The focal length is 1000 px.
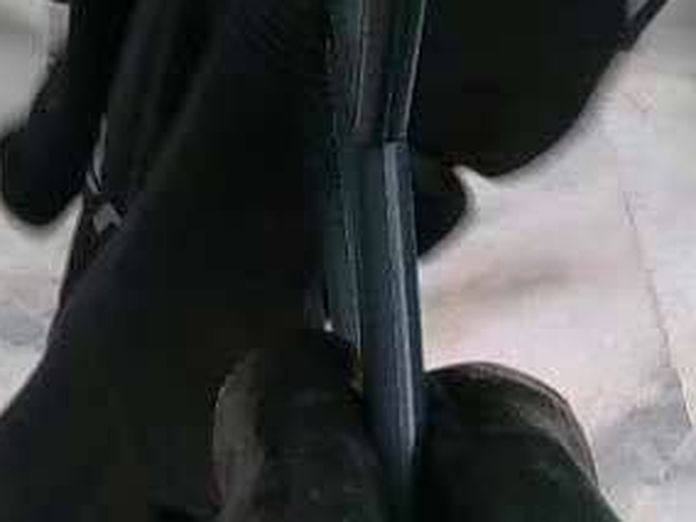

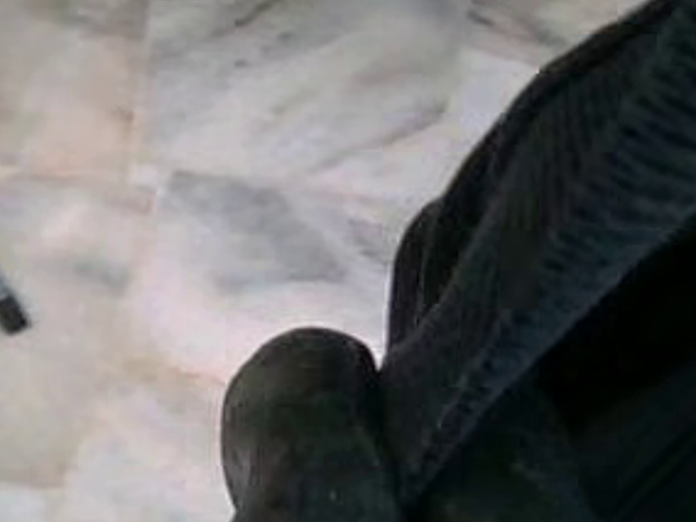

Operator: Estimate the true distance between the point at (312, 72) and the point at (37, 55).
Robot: 0.288 metres.
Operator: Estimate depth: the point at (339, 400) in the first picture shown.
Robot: 0.076 metres.
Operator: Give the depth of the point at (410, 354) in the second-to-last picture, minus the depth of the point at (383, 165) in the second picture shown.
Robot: -0.894 metres.
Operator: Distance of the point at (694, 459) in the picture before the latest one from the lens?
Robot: 0.986 metres.
